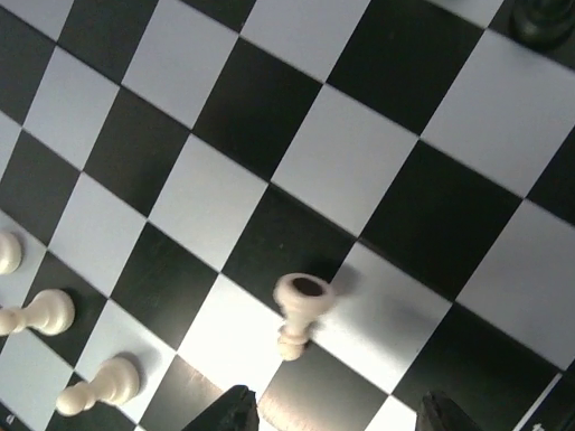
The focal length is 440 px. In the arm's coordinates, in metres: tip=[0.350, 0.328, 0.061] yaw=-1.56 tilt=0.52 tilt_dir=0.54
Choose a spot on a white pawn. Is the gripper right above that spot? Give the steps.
White pawn: pixel (304, 297)
Spot straight below the gripper: (372, 366)
Gap right in the image ≈ -0.016 m
Gap up in the image ≈ 0.021 m
Image right, in the arm's axes = (cos(yaw), sin(yaw)) = (cos(-1.56), sin(-1.56)) = (0.011, -1.000)
Image up, in the arm's axes = (-sin(yaw), cos(yaw)) = (1.000, 0.011)
Move = gap right · image right + gap up · image up = -0.016 · (0.011, -1.000) + 0.021 · (1.000, 0.011) = (0.021, 0.016) m
New position = tip + move = (0.350, 0.328) + (0.021, 0.016) = (0.371, 0.344) m
Length of the move = √(0.021² + 0.016²) = 0.026 m
Lined up (within 0.02 m)? 0.026 ≥ 0.02, so no
